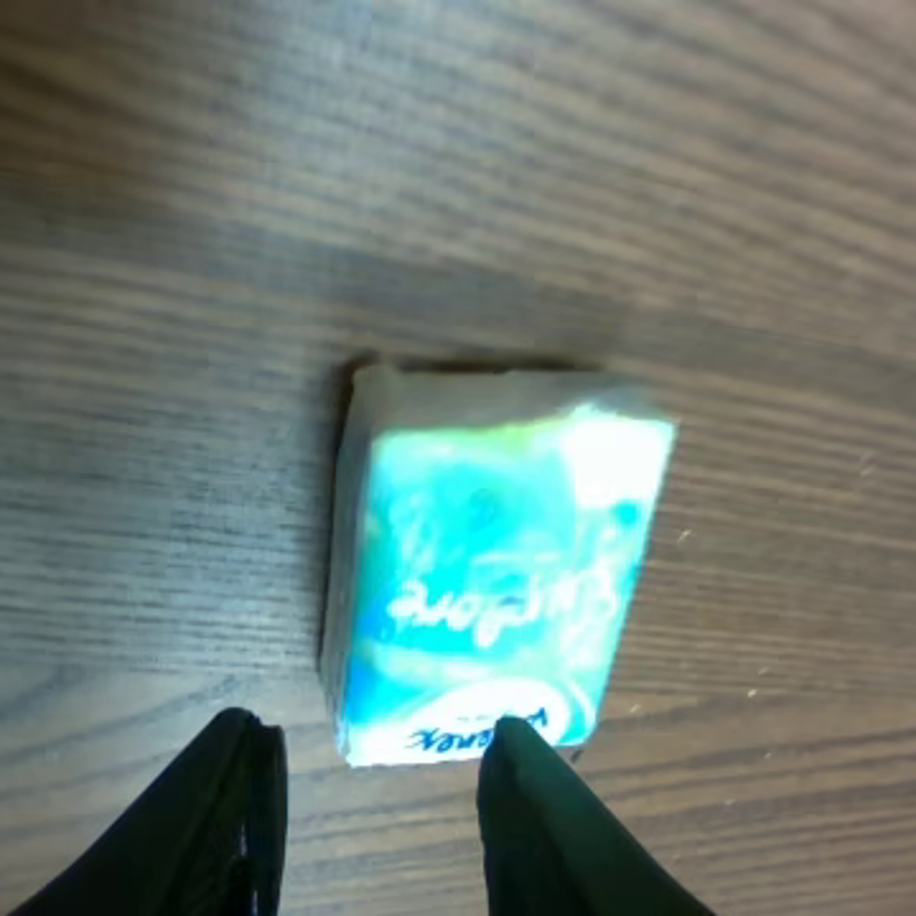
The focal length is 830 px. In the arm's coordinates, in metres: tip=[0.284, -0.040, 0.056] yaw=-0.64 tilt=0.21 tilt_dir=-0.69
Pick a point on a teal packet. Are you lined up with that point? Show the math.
Teal packet: pixel (499, 466)
Where the gripper would land: (296, 480)
Offset right in the picture ≈ 0.030 m
Offset up in the picture ≈ 0.013 m
Picture right, in the arm's axes = (cos(yaw), sin(yaw)) = (cos(-0.64), sin(-0.64)) = (0.802, -0.597)
Picture up, in the arm's axes = (-sin(yaw), cos(yaw)) = (0.597, 0.802)
Move = offset right × picture right + offset up × picture up = 0.030 × (0.802, -0.597) + 0.013 × (0.597, 0.802) = (0.032, -0.007) m
New position = tip + move = (0.284, -0.040) + (0.032, -0.007) = (0.316, -0.047) m
Distance to move = √(0.032² + (-0.007)²) = 0.033 m
Lined up (within 0.02 m)? 0.033 ≥ 0.02, so no
